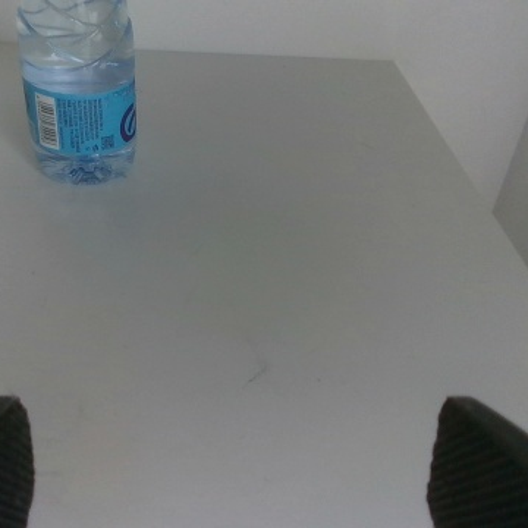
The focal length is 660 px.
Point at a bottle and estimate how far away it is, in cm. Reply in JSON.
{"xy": [75, 31], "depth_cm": 36.5}
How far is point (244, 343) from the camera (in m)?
0.317
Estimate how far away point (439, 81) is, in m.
0.634
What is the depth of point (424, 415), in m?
0.286
